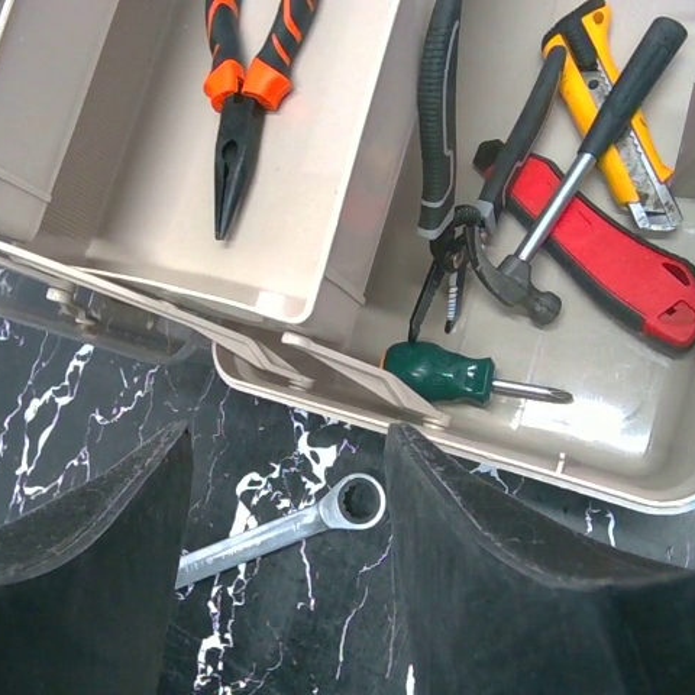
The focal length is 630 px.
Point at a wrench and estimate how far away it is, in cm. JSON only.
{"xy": [351, 507], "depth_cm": 36.8}
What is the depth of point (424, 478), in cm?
10.6
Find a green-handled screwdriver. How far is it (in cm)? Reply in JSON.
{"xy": [449, 377], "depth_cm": 33.0}
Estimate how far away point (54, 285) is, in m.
0.310
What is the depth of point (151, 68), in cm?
34.0
